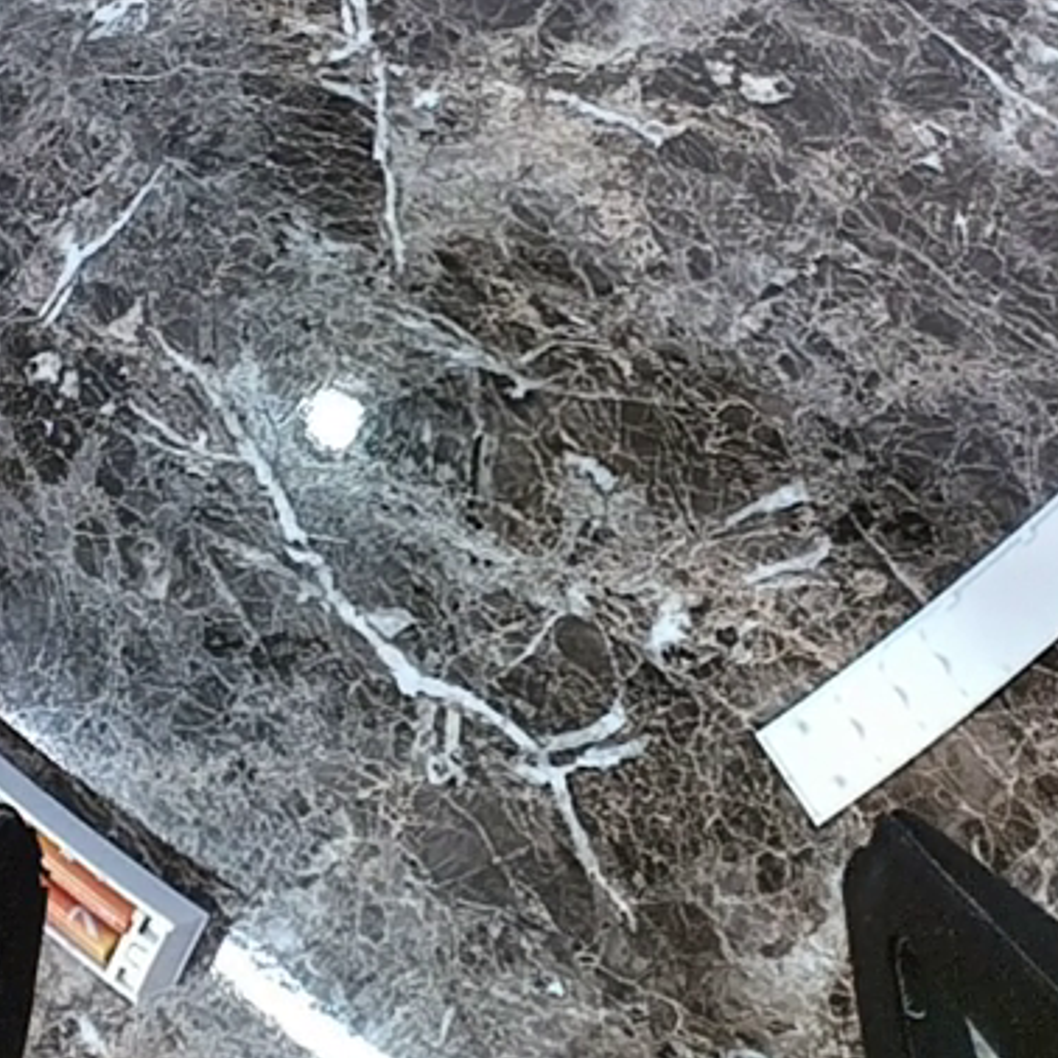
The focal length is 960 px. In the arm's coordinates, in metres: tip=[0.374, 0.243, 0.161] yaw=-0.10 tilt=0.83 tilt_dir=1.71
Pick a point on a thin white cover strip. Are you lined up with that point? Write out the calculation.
Thin white cover strip: pixel (880, 712)
Spot straight below the gripper: (598, 787)
Gap right in the picture ≈ 0.073 m
Gap up in the picture ≈ 0.014 m
Picture right, in the arm's axes = (cos(yaw), sin(yaw)) = (cos(-0.10), sin(-0.10)) = (0.995, -0.100)
Picture up, in the arm's axes = (-sin(yaw), cos(yaw)) = (0.100, 0.995)
Move = gap right × picture right + gap up × picture up = 0.073 × (0.995, -0.100) + 0.014 × (0.100, 0.995) = (0.074, 0.007) m
New position = tip + move = (0.374, 0.243) + (0.074, 0.007) = (0.448, 0.250) m
Length of the move = √(0.074² + 0.007²) = 0.074 m
Lined up (within 0.02 m)? 0.074 ≥ 0.02, so no
